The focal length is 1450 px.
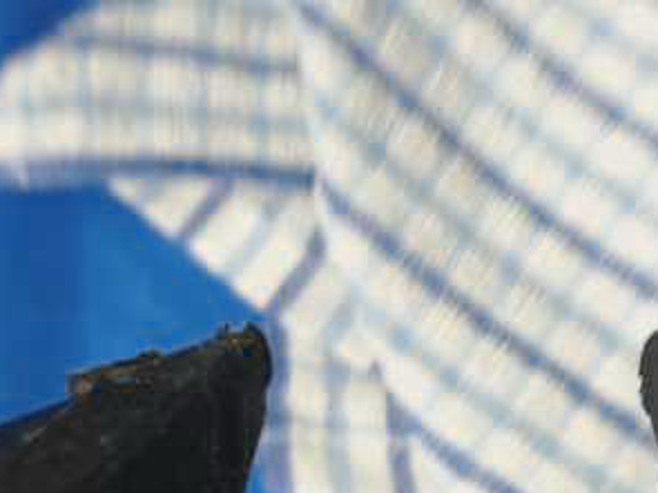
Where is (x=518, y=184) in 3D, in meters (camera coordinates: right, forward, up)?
(0.043, 0.328, 0.014)

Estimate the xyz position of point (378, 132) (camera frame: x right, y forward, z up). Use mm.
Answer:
(11, 327, 25)

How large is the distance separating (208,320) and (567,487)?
0.295 ft

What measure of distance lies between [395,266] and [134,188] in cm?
6.3

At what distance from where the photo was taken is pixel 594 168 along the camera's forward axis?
328 millimetres

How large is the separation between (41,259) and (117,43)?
0.053 meters

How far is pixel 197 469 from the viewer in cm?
12.6

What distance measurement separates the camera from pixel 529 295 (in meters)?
0.327

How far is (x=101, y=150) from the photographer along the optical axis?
33.6 centimetres

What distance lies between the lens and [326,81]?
0.328 meters

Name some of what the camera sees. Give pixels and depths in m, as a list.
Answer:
- towel [525,177]: 0.328 m

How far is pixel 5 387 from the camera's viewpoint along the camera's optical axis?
332 mm

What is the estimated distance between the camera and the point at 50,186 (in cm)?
34.1

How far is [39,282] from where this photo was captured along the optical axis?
1.106 ft

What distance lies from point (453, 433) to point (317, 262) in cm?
5.0
